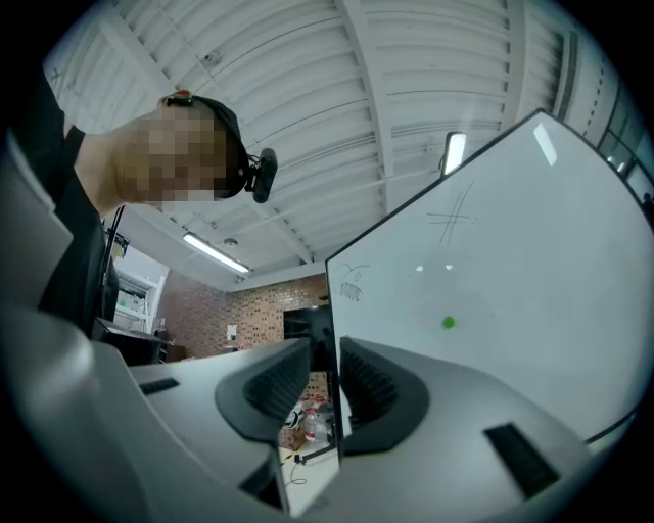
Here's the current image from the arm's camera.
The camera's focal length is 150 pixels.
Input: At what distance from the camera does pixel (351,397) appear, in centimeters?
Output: 8.0 centimeters
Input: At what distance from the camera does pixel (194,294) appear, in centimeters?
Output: 400.6 centimeters
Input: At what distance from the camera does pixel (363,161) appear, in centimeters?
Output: 143.5 centimeters
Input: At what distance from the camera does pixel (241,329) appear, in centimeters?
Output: 286.8 centimeters
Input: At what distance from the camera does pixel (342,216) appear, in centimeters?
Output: 211.9 centimeters
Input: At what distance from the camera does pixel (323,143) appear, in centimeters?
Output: 124.8 centimeters
